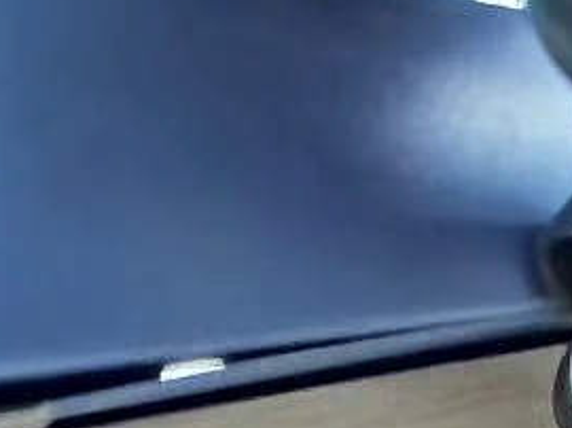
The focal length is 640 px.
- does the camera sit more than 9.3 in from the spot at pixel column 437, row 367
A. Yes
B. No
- B
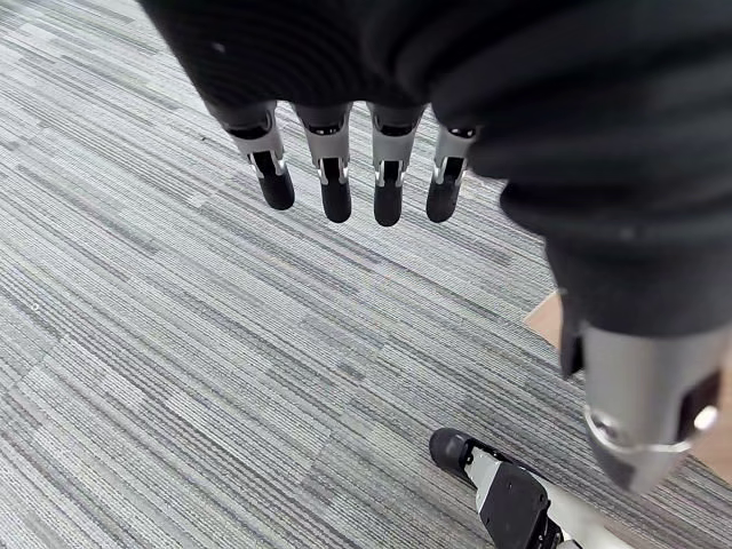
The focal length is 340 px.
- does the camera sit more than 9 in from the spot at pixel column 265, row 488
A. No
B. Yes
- B
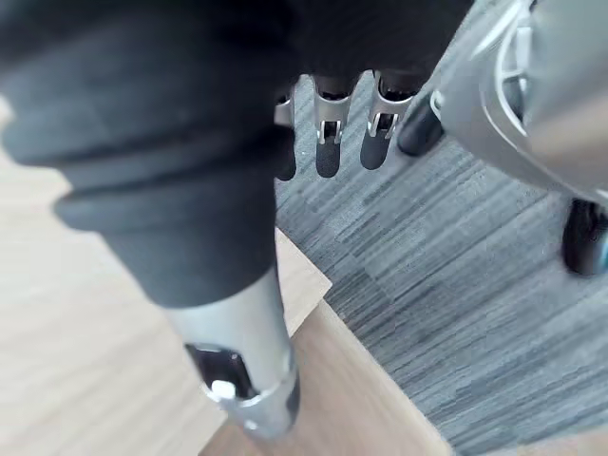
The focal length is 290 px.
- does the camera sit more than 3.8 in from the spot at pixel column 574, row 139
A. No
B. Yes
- B
